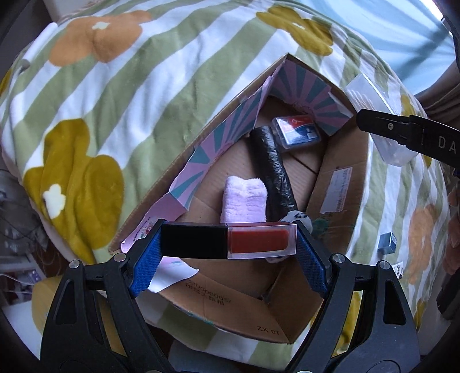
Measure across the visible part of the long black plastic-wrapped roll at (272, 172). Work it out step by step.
True span ≈ 4.1 cm
Endpoints: (259, 175), (285, 170)
Apparent span = √((285 − 259)² + (175 − 170)²) = 26 px
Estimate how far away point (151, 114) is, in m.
0.255
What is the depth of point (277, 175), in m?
0.252
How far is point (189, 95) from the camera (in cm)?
26.7
